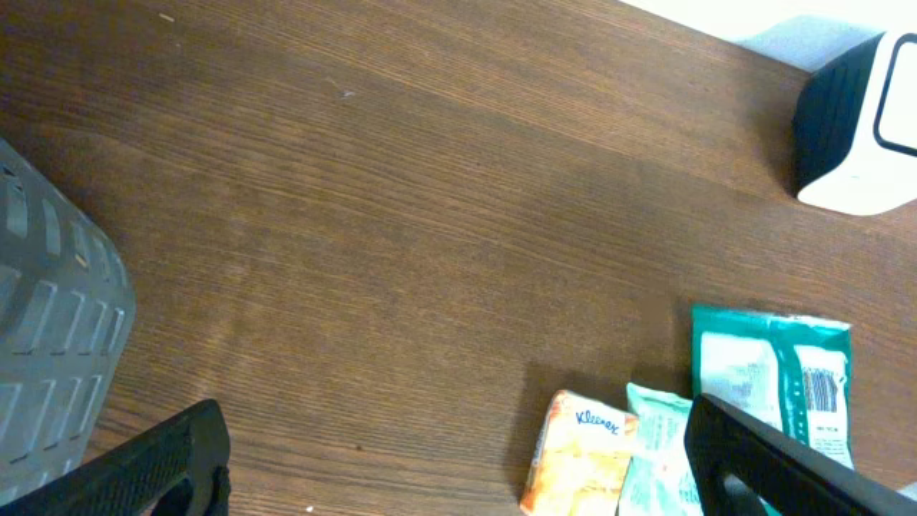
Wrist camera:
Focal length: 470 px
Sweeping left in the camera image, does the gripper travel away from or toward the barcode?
Away from.
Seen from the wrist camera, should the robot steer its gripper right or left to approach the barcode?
Right.
